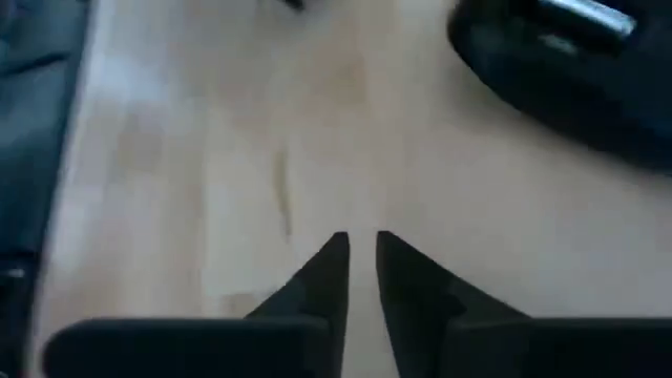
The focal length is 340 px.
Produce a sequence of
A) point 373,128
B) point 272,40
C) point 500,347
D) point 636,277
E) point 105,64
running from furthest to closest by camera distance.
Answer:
point 105,64 → point 272,40 → point 373,128 → point 636,277 → point 500,347

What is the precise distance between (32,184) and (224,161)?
13.2 cm

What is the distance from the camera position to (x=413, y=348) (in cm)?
7.3

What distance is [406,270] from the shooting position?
7.6 centimetres

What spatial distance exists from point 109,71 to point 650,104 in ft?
0.892

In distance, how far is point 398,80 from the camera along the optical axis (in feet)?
0.518

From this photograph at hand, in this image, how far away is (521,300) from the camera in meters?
0.117

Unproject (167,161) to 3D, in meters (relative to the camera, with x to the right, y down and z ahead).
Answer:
(-0.089, -0.015, 0.181)

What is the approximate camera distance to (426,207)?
0.136m

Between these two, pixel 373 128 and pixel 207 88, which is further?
pixel 207 88

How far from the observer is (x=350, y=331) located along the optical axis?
0.129m

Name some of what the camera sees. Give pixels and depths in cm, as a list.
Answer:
- mouse (568, 63): 11.4 cm

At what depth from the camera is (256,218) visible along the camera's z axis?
0.510 feet

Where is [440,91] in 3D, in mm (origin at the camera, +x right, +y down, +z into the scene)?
(47, -43, 150)

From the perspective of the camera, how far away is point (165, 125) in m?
0.189

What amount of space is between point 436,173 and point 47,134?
0.778ft

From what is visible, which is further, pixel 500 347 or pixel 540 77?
pixel 540 77

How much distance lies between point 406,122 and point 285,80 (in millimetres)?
68
